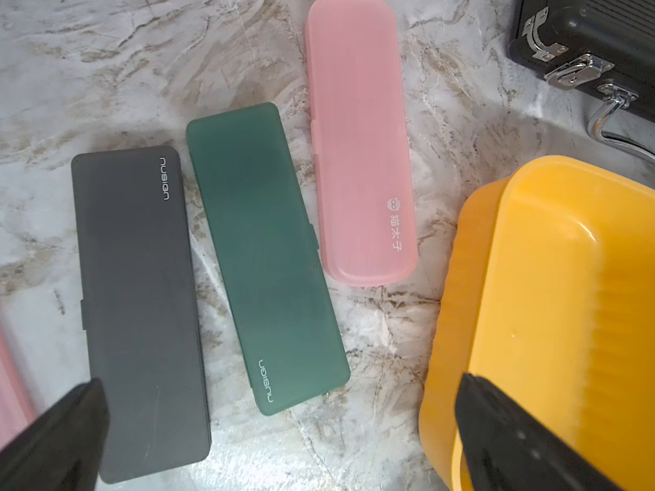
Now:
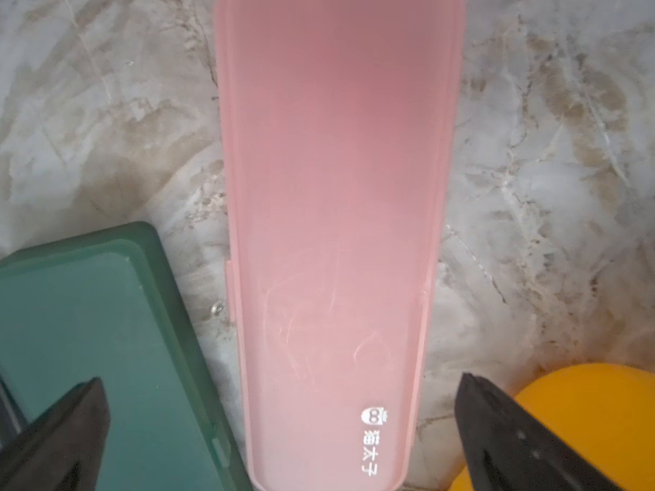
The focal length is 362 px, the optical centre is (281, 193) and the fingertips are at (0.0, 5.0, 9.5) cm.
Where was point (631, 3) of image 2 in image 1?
[447, 32]
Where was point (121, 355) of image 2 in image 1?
[265, 166]
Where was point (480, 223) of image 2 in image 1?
[418, 116]
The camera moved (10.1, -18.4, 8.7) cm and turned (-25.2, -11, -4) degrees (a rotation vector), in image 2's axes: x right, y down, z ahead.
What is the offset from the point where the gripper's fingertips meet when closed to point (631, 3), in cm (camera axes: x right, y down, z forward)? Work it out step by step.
Match in image 1: (447, 32)
Lens distortion: small, but non-square pixels can throw off triangulation
Depth by eye ≈ 11.8 cm
Right of the camera ≈ 11.4 cm
Down from the camera ≈ -5.8 cm
Offset = (right, down, depth) - fingertips = (11.4, -5.8, 11.8) - (0.0, 5.0, 9.5) = (11.4, -10.8, 2.3) cm
Between the fingers? no
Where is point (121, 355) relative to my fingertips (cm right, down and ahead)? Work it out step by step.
Match in image 1: (265, 166)
Lens distortion: small
Without the rotation = (265, 166) rotated by (25.2, 11, 4) degrees = (347, -12)
Parallax in y = -12 - 355 = -367 px
Pixels from centre = -12 - 193 = -205 px
Depth = (focal length * move down - pixels from centre * move ahead) / parallax = (362 * (-18.4) - (-205) * 8.7) / (-367) = (-6660.8 - (-1783.5)) / (-367) = -4877.3 / (-367) = 13.3 cm
Right of the camera ≈ -5.9 cm
Down from the camera ≈ 5.6 cm
Offset = (right, down, depth) - fingertips = (-5.9, 5.6, 13.3) - (0.0, 5.0, 9.5) = (-5.9, 0.6, 3.8) cm
Between the fingers? no
